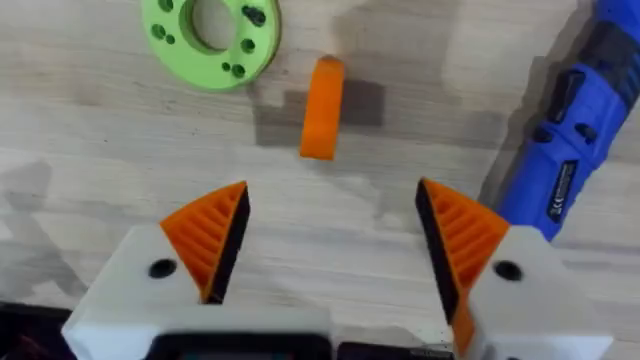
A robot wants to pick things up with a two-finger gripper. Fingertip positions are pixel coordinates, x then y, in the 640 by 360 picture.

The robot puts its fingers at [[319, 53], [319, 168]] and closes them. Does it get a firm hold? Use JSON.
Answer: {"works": true}

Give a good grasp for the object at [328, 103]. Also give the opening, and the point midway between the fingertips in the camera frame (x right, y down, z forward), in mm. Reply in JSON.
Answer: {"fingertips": [[289, 104], [357, 113]], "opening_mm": 42, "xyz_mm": [-1, -40, 225]}

